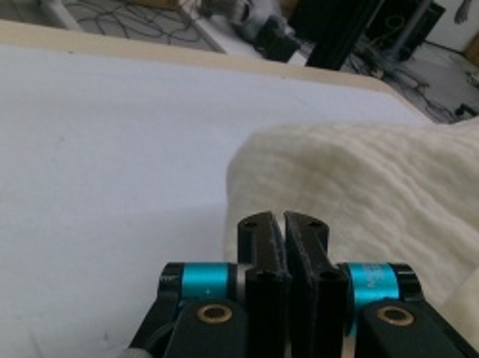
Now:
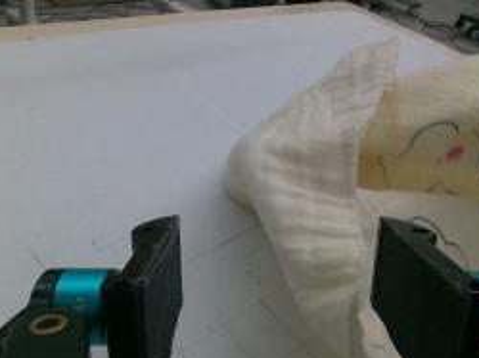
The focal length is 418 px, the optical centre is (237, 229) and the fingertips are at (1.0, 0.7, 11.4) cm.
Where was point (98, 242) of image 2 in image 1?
[111, 336]
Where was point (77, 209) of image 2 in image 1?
[93, 285]
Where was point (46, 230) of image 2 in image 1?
[54, 309]
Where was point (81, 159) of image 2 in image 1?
[105, 217]
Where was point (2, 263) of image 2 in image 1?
out of view
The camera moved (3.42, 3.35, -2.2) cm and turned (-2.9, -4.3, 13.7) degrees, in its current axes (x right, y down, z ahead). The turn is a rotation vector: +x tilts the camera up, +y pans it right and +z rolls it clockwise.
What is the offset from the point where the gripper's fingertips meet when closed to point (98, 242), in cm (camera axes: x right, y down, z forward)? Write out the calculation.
Match in image 1: (111, 336)
Lens distortion: small
With the camera's turn undone = (111, 336) rotated by (2.9, 4.3, -13.7) degrees = (171, 334)
Parallax in y = 334 − 242 = 92 px
Pixels from centre = 334 − 229 = 105 px
Depth = (focal length × move down − pixels from centre × move ahead) ÷ parallax = (418 × 3.35 − 105 × (-2.2)) ÷ 92 = (1400.3 − (-231)) ÷ 92 = 1631.3 ÷ 92 = 17.7 cm
Right of the camera = (x − centre x) × depth ÷ focal length = (98 − 237) × 17.7 ÷ 418 = -5.9 cm
Down from the camera = (y − centre y) × depth ÷ focal length = (242 − 229) × 17.7 ÷ 418 = 0.6 cm
Offset = (right, down, depth) − fingertips = (-5.9, 0.6, 17.7) − (1.0, 0.7, 11.4) = (-6.9, -0.1, 6.3) cm
Would the fingertips close on that exact spot? no
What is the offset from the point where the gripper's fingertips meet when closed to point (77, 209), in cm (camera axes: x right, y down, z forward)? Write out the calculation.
Match in image 1: (93, 285)
Lens distortion: small
With the camera's turn undone = (93, 285) rotated by (2.9, 4.3, -13.7) degrees = (142, 291)
Parallax in y = 291 − 209 = 82 px
Pixels from centre = 291 − 229 = 62 px
Depth = (focal length × move down − pixels from centre × move ahead) ÷ parallax = (418 × 3.35 − 62 × (-2.2)) ÷ 82 = (1400.3 − (-136.4)) ÷ 82 = 1536.7 ÷ 82 = 18.7 cm
Right of the camera = (x − centre x) × depth ÷ focal length = (77 − 237) × 18.7 ÷ 418 = -7.2 cm
Down from the camera = (y − centre y) × depth ÷ focal length = (209 − 229) × 18.7 ÷ 418 = -0.9 cm
Offset = (right, down, depth) − fingertips = (-7.2, -0.9, 18.7) − (1.0, 0.7, 11.4) = (-8.2, -1.6, 7.3) cm
Would the fingertips close on that exact spot? no
